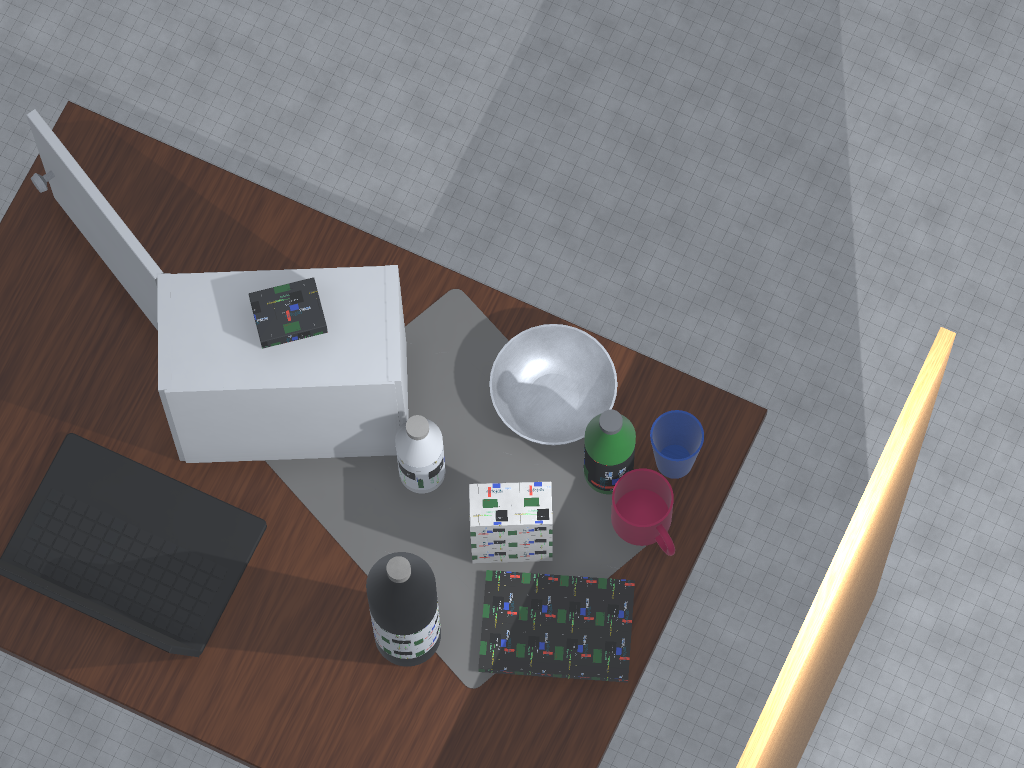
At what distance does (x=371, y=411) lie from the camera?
15.483ft

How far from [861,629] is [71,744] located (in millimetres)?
1189

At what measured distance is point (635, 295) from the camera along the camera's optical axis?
18.502 feet

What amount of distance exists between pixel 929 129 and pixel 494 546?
132.1cm

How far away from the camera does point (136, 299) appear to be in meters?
4.942

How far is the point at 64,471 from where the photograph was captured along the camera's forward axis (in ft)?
16.014

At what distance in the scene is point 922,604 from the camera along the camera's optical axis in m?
5.472

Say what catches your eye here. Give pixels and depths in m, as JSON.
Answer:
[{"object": "bottle", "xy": [420, 454], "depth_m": 4.740}, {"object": "box", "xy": [288, 313], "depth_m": 4.625}]

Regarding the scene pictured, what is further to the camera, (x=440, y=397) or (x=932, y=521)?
(x=932, y=521)

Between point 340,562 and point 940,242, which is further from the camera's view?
point 940,242

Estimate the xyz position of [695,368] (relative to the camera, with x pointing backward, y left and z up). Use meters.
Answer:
(-5.599, -0.282, 0.024)

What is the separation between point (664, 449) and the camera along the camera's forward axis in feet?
16.047

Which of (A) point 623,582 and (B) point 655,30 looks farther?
(B) point 655,30

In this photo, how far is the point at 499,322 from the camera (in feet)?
16.265

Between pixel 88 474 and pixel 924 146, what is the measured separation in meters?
1.554

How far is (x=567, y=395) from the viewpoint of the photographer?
4.916 metres

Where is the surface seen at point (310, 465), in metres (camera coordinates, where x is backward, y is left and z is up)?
(-4.891, 0.270, -0.109)

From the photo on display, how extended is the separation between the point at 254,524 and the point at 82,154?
23.42 inches
